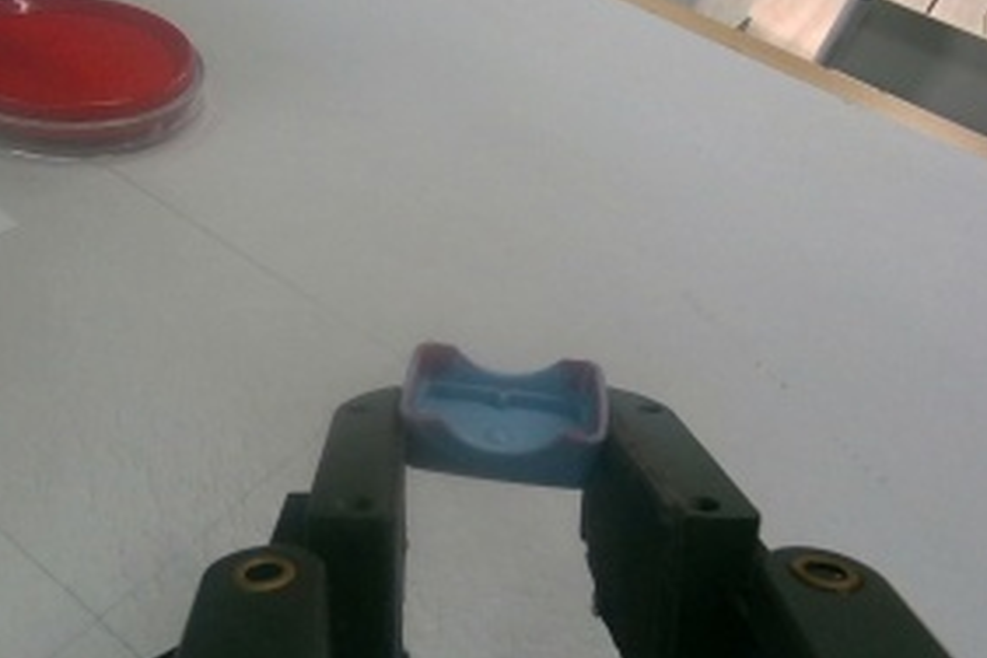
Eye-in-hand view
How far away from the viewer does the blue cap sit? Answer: 85 millimeters.
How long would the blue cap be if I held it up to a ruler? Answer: 23 millimeters.
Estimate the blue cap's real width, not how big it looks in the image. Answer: 12 millimeters.
